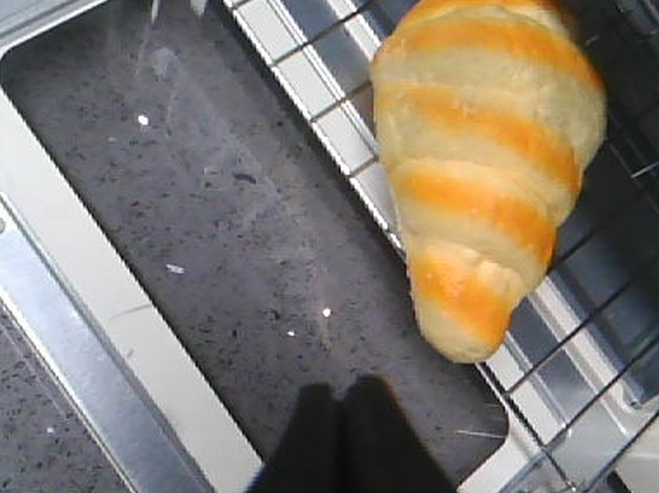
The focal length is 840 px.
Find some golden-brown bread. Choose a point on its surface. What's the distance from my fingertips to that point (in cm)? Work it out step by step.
Where the fingertips would meet: at (357, 445), depth ≈ 11.7 cm
Golden-brown bread: at (490, 96), depth ≈ 26.3 cm
Forward = object depth − fingertip depth = 26.3 − 11.7 = 14.6 cm
Right of the fingertips ≈ 4.2 cm
Down from the fingertips ≈ -6.9 cm
Total distance = √(forward² + right² + down²) = √(14.6² + 4.2² + (-6.9)²) = 16.7 cm
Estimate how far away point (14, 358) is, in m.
0.301
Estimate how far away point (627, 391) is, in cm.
34.2
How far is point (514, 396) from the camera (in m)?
0.332
